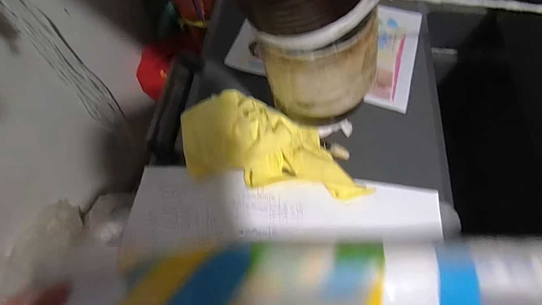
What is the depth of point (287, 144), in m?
0.348
